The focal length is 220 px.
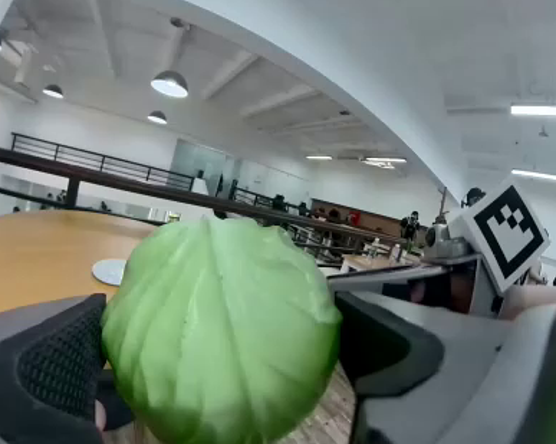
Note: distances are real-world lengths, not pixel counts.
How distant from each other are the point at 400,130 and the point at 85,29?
5868 millimetres

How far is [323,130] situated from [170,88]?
5071 millimetres

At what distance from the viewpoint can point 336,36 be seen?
1612 mm

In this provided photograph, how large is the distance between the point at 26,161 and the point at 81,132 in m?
6.022

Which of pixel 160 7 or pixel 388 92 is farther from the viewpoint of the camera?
pixel 388 92

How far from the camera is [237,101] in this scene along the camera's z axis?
5.884 metres

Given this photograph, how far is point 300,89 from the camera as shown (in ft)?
15.040

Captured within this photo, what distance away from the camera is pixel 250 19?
1115 mm

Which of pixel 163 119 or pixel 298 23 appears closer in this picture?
pixel 298 23

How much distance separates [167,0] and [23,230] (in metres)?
1.532

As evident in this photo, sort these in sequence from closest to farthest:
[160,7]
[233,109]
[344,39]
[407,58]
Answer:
[160,7] < [344,39] < [407,58] < [233,109]

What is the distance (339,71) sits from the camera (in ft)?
5.535

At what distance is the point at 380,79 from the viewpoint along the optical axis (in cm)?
207.8

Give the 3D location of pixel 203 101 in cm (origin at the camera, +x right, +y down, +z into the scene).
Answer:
(-229.1, -390.9, 601.0)

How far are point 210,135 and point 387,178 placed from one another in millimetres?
5823

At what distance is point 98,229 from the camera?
2.551ft

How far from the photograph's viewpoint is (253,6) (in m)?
1.107

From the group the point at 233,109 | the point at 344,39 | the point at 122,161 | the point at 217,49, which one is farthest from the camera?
the point at 233,109

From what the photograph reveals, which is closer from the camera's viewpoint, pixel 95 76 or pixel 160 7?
pixel 160 7

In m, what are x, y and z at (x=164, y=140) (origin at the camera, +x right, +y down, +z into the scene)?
(-3.587, -2.621, 5.967)

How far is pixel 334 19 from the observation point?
60.28 inches

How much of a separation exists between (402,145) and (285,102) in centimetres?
342.4

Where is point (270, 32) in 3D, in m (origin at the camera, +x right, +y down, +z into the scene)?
(0.021, -1.348, 1.224)
